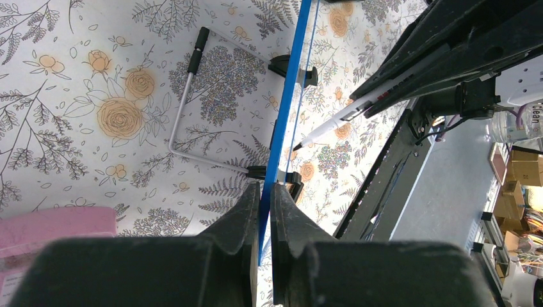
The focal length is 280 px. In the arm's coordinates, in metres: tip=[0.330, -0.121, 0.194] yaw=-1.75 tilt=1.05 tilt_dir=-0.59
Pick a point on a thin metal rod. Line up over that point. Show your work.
Thin metal rod: at (172, 149)
Going straight down, the gripper lands at: (174, 179)
Gap right in the image ≈ -0.003 m
Gap up in the image ≈ 0.032 m
Image right, in the arm's axes = (cos(yaw), sin(yaw)) = (cos(-1.75), sin(-1.75)) = (-0.178, -0.984)
Image up, in the arm's axes = (-sin(yaw), cos(yaw)) = (0.984, -0.178)
Move = gap right × image right + gap up × image up = -0.003 × (-0.178, -0.984) + 0.032 × (0.984, -0.178) = (0.032, -0.003) m
Target = tip + move = (0.330, -0.121) + (0.032, -0.003) = (0.362, -0.124) m
Distance to move = √(0.032² + (-0.003)²) = 0.032 m
Lined up before moving (within 0.02 m)? 0.032 ≥ 0.02, so no
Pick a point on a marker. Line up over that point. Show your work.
Marker: at (355, 109)
Going straight down, the gripper lands at: (174, 179)
Gap right in the image ≈ 0.072 m
Gap up in the image ≈ 0.054 m
Image right, in the arm's axes = (cos(yaw), sin(yaw)) = (cos(-1.75), sin(-1.75)) = (-0.178, -0.984)
Image up, in the arm's axes = (-sin(yaw), cos(yaw)) = (0.984, -0.178)
Move = gap right × image right + gap up × image up = 0.072 × (-0.178, -0.984) + 0.054 × (0.984, -0.178) = (0.040, -0.080) m
Target = tip + move = (0.330, -0.121) + (0.040, -0.080) = (0.370, -0.201) m
Distance to move = √(0.040² + (-0.080)²) = 0.089 m
Lined up before moving (within 0.02 m)? 0.089 ≥ 0.02, so no
